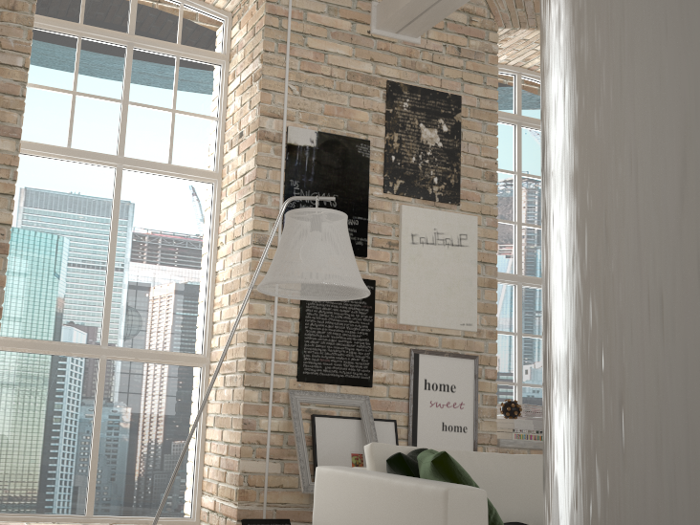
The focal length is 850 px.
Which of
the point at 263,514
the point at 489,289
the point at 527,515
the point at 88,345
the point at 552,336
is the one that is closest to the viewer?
the point at 552,336

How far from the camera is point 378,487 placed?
11.5ft

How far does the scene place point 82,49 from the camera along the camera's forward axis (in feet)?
18.2

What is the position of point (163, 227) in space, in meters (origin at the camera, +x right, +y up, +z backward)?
(-1.25, 0.24, -5.64)

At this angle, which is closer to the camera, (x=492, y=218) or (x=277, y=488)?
(x=277, y=488)

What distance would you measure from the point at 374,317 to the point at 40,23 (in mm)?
2916

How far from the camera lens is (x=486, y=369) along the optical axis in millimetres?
5829

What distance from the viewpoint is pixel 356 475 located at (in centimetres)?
367

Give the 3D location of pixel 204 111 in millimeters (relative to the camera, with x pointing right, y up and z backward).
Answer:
(-1014, 1062, -5906)

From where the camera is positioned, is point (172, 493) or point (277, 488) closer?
point (277, 488)

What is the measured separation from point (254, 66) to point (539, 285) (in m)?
2.95

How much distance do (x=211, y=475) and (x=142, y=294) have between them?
125cm

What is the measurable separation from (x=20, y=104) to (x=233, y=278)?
5.56ft

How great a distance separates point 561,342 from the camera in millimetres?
197

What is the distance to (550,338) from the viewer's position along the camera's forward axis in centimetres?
21

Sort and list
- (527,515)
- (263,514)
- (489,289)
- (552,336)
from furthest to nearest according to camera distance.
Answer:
(489,289), (263,514), (527,515), (552,336)

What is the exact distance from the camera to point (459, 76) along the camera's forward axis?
6.09m

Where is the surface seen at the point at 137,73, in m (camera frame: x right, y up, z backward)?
(-1.45, 1.30, -5.71)

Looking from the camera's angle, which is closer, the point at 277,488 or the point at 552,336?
the point at 552,336

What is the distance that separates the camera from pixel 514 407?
605 cm

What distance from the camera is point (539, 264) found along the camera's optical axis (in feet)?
23.2

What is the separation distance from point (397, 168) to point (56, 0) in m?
2.55

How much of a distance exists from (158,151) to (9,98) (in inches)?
50.0
